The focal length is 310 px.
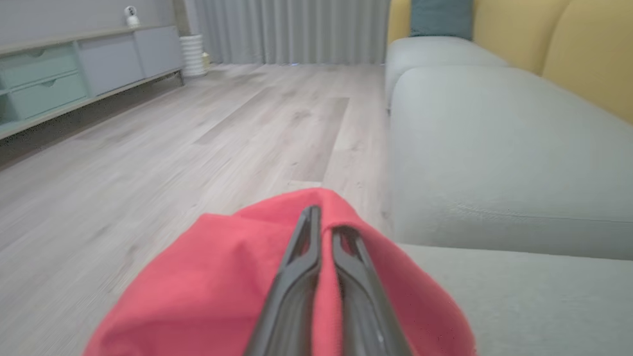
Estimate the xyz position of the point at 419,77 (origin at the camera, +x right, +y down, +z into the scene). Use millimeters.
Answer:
(384, -374, 1170)

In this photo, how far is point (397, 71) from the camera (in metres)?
1.564

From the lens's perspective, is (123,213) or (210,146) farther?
(210,146)

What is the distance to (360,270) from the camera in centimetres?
7.7

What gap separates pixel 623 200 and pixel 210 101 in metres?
2.306

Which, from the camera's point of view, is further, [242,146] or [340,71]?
[340,71]

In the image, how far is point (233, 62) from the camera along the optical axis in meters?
3.655

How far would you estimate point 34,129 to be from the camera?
191.6 centimetres

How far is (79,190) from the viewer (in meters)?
1.243

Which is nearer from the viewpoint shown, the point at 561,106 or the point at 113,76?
the point at 561,106

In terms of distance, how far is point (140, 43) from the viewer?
2.229 metres

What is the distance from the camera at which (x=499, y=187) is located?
19.37 inches

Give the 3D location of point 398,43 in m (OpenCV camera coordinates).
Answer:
(0.555, -0.906, 2.122)

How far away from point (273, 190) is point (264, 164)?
22.7cm

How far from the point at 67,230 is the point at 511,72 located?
64.28 inches

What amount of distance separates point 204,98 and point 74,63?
0.808 m

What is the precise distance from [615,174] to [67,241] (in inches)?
53.85

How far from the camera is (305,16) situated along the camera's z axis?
10.903 feet

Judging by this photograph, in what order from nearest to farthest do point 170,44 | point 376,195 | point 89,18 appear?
point 376,195 → point 89,18 → point 170,44

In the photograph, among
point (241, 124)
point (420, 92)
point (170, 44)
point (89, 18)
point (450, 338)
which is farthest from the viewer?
point (170, 44)

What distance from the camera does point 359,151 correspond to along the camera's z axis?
1.459 m

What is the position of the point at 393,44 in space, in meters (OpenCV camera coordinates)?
(0.541, -0.945, 2.226)

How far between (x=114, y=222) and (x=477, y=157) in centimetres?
110.2
